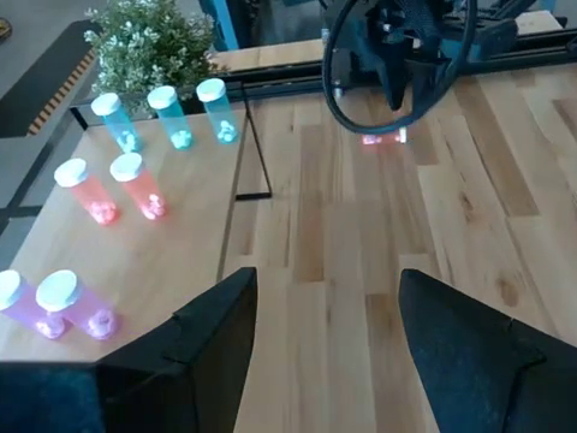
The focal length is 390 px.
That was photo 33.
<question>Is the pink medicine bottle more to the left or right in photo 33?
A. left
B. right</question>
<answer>A.</answer>
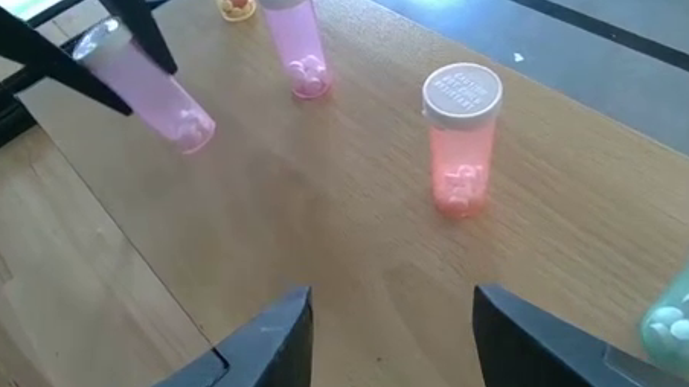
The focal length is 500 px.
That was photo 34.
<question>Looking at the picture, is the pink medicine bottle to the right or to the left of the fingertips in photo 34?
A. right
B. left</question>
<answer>A.</answer>
